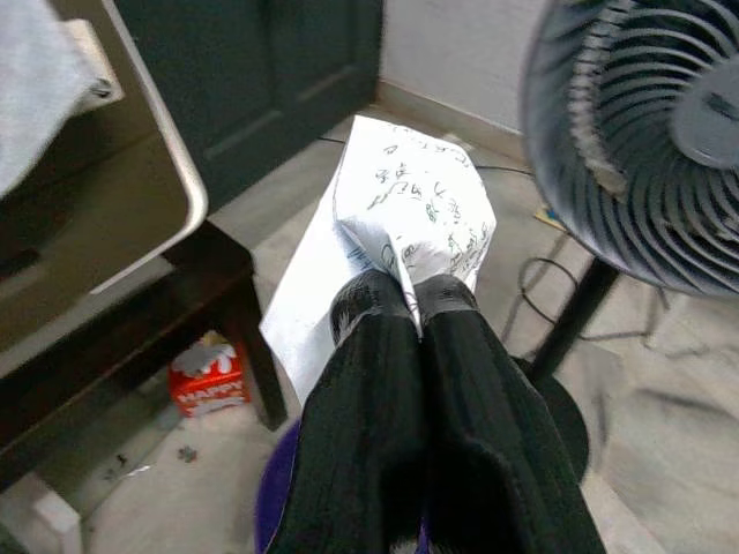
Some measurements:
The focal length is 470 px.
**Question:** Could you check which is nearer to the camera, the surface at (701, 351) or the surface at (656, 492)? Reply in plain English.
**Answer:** The surface at (656, 492) is nearer.

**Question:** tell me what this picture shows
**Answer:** a black gripper is in a room with a pale floor, a dark door, a black fan on the right and a red box under dark furniture on the left.

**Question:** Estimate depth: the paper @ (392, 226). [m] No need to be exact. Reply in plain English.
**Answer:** 0.09m or so.

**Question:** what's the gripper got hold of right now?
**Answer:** it's pinching a white sheet of paper with handwriting on it.

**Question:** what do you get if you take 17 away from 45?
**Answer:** it's 28

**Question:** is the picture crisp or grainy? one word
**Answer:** grainy

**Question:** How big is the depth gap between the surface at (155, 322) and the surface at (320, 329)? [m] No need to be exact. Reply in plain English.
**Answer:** By about 0.32m.

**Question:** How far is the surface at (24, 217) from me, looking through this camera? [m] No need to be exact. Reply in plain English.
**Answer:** Depth: 0.28m.

